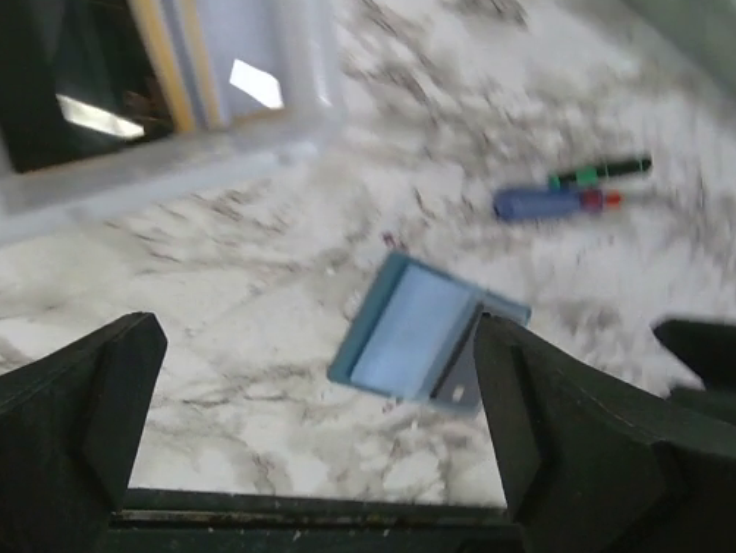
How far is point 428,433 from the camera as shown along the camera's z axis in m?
0.487

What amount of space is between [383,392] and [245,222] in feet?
0.579

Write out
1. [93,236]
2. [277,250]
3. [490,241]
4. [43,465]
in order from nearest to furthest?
[43,465], [93,236], [277,250], [490,241]

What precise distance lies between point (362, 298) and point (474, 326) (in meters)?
0.101

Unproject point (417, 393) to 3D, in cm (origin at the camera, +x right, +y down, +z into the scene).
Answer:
(3.8, 9.0, 45.0)

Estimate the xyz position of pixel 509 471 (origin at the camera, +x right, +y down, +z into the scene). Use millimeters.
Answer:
(31, 43, 129)

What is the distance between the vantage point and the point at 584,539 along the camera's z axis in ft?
0.298

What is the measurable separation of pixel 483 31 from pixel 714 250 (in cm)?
37.8

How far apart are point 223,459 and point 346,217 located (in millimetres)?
187

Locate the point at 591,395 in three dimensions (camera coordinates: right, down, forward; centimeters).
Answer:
(3.5, 1.9, 9.3)

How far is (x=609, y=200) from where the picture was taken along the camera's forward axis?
46.7 centimetres

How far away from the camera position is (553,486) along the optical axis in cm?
10.3

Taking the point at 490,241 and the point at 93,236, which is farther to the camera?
the point at 490,241

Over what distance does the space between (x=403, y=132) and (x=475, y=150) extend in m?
0.062

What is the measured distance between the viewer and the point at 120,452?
0.124 m

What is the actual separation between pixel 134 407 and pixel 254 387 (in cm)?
26.1

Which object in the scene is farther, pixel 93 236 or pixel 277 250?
pixel 277 250

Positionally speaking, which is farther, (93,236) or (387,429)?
(387,429)

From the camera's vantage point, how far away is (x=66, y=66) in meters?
0.267

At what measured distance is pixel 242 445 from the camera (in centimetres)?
40.1

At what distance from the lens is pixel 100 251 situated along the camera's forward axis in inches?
12.08

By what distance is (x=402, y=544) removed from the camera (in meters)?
0.526

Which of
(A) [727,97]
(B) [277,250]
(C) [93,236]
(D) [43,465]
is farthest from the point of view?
(A) [727,97]
